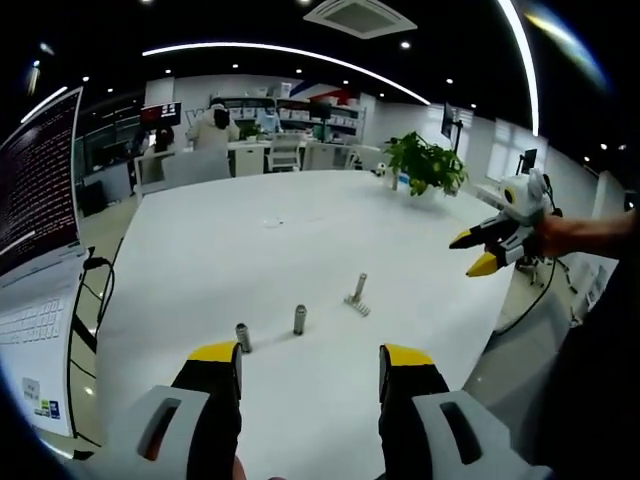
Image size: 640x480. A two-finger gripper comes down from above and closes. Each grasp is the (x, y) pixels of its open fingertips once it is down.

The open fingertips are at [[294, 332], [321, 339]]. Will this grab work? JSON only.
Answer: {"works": false, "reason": "slips"}

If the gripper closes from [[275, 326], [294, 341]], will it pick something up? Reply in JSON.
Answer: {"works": false, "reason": "misses"}

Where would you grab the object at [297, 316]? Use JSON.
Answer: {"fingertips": [[292, 315], [307, 329]]}

